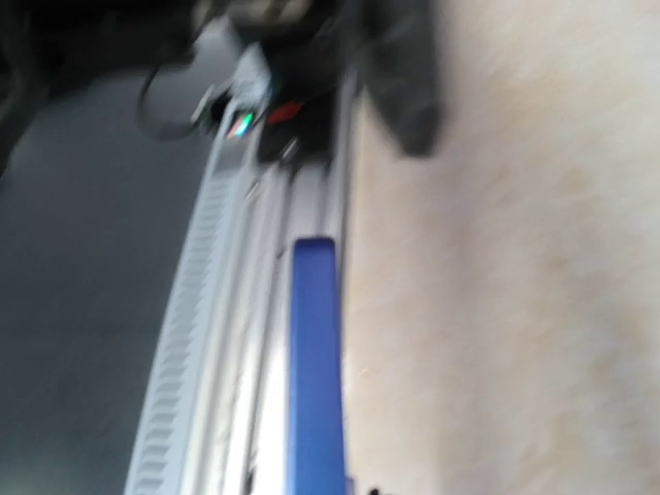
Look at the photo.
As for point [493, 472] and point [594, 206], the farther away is point [594, 206].
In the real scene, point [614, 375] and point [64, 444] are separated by 14.4 in, point to point.
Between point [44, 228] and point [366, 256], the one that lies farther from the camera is point [44, 228].
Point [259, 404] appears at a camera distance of 12.7 in.
